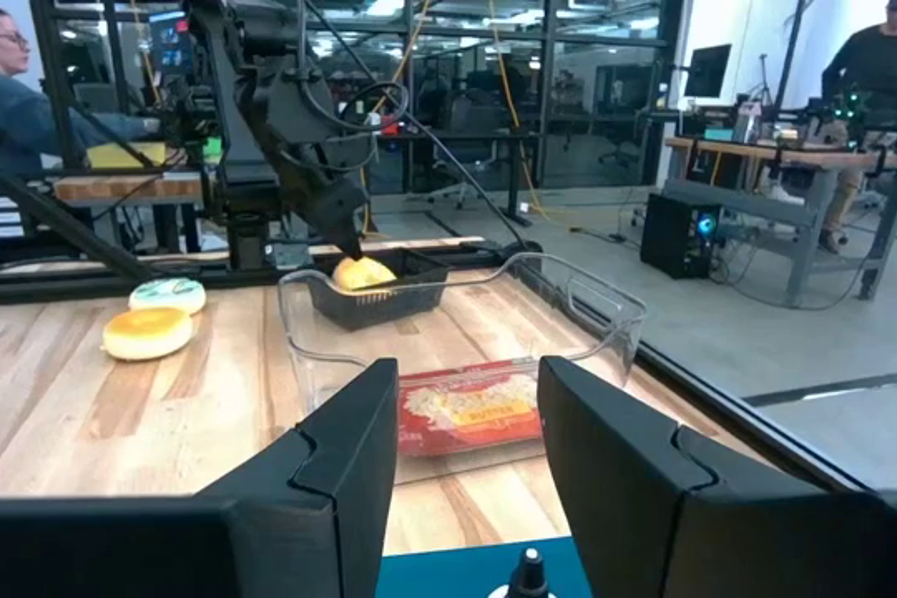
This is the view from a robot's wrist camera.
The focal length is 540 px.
* **forward distance from the jaw tips along the tool axis to the red snack packet at [467, 406]:** 26.0 centimeters
* **required vertical end effector shift to the red snack packet at [467, 406], wrist frame:** down 16.7 centimeters
